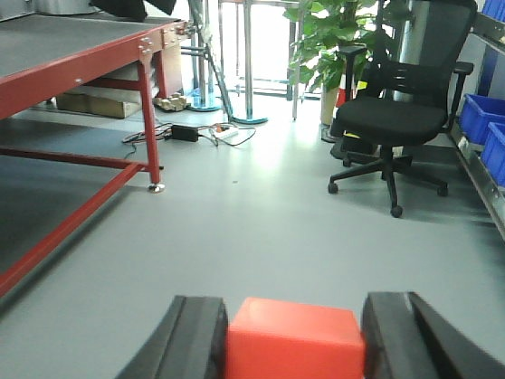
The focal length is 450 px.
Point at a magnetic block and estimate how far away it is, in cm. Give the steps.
Position in the image: (291, 374)
Edges: (225, 364), (362, 378)
Size in pixels = √((362 − 225)² + (378 − 364)²) = 138 px
True size ≈ 2.9 cm
Depth = focal length × true size ÷ size in pixels = 450 × 2.9 ÷ 138 = 9.5 cm
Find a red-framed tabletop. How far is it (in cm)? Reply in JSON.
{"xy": [82, 54], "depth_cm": 153.2}
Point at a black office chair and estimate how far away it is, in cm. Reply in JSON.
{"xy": [398, 118], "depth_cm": 208.4}
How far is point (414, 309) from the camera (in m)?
0.10
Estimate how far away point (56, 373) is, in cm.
129.6
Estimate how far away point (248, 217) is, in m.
2.10
